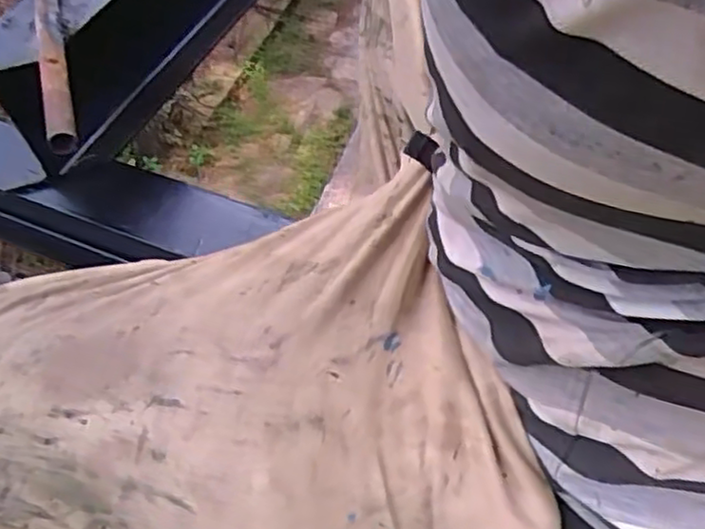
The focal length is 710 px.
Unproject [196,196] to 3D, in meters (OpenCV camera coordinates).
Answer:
(-0.154, -0.068, 0.695)

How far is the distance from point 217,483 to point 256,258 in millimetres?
137

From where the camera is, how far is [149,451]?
1.195 ft

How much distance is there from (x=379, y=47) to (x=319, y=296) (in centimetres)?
33.3

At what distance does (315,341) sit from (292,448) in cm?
5.8

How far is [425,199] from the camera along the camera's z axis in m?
0.440

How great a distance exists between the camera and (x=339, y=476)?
1.218 feet

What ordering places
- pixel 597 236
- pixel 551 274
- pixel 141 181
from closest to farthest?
1. pixel 597 236
2. pixel 551 274
3. pixel 141 181

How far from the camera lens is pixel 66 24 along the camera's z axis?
616 mm

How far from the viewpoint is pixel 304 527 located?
362 millimetres

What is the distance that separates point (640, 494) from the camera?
0.343 meters

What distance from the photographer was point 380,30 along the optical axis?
64.6 cm

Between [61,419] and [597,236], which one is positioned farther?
[61,419]

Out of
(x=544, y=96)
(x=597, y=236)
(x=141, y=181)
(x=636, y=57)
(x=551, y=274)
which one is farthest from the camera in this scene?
(x=141, y=181)

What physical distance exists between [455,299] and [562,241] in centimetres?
13.9

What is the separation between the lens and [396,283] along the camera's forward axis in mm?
418

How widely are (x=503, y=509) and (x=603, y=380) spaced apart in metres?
0.085

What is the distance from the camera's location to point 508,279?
341 mm

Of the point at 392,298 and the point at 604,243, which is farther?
the point at 392,298

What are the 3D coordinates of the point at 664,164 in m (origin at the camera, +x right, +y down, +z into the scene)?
(0.077, -0.025, 0.173)

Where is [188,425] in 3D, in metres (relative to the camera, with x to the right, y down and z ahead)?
(-0.083, 0.081, 0.367)

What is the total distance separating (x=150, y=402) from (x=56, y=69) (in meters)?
0.329

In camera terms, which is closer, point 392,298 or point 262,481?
point 262,481
